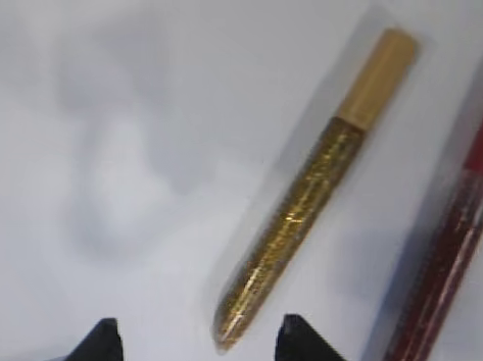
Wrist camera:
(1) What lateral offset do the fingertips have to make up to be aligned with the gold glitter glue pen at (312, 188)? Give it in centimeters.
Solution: right by 4.2
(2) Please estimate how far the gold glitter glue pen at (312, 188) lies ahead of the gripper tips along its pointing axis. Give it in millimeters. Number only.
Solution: 62
